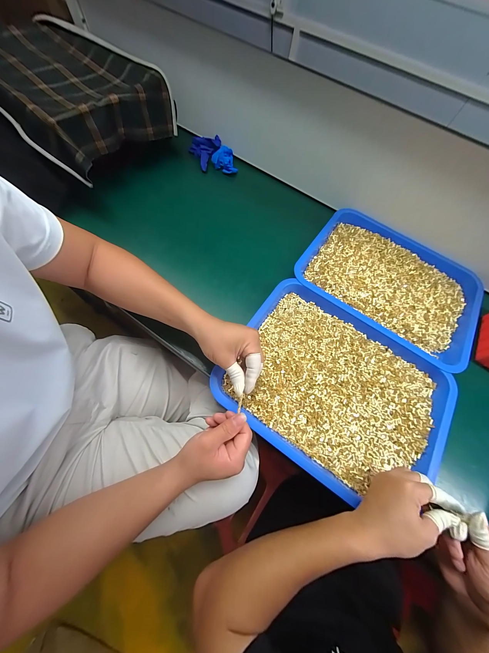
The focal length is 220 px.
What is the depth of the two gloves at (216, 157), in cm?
65.0
